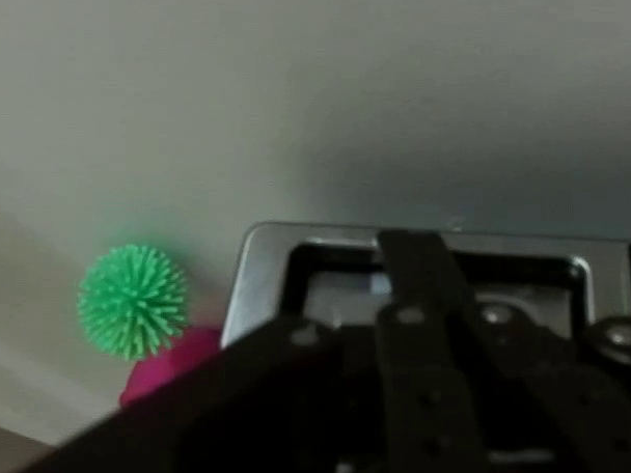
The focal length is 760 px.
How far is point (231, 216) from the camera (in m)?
0.239
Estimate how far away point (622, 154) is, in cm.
18.1
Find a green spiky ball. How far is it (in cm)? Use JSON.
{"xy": [134, 287], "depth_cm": 25.0}
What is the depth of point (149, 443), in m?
0.095
